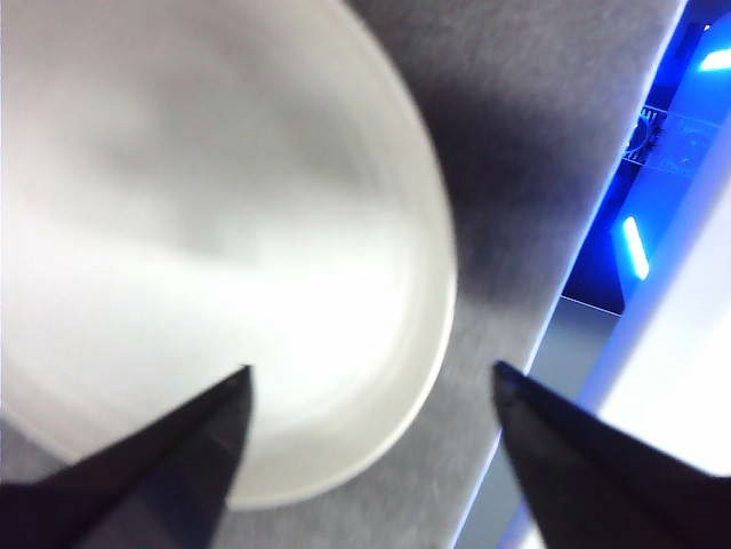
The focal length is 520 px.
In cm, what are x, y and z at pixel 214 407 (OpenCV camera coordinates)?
(-3.2, 2.7, 10.5)

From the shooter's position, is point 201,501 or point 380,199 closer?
point 201,501

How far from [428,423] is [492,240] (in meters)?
0.074

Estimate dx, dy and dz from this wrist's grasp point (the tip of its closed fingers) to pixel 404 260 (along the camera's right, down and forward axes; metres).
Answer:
(0.008, -0.034, 0.025)

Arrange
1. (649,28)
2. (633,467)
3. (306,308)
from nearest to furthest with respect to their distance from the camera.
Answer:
(633,467) < (649,28) < (306,308)

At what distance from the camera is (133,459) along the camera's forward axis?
8.6 centimetres

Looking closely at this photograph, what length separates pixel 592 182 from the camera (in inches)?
5.41

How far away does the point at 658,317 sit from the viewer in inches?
5.90

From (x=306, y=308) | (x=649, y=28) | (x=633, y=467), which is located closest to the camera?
(x=633, y=467)

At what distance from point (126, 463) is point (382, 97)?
9.4cm

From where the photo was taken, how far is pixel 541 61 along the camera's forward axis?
0.129 meters

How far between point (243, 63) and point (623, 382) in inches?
5.65

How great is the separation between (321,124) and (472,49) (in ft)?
0.141

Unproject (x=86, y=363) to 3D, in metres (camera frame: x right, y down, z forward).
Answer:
(-0.113, 0.035, 0.206)

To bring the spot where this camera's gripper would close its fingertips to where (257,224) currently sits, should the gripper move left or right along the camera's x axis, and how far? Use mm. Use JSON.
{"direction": "left", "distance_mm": 37}

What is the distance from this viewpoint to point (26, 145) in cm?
17.1

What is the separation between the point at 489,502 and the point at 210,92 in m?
0.175

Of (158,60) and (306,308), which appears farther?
(306,308)

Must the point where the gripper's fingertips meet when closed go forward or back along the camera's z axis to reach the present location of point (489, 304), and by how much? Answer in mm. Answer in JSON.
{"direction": "forward", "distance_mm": 37}

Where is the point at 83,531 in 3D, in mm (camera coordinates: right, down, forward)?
(-37, 33, 67)

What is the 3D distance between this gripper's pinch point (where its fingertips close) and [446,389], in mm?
60

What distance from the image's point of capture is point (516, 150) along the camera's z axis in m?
0.139

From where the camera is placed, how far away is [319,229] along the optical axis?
0.156m

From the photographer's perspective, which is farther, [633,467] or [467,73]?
[467,73]

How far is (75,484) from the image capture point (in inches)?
3.07

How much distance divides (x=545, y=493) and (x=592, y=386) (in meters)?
0.078

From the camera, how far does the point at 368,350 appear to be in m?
0.166
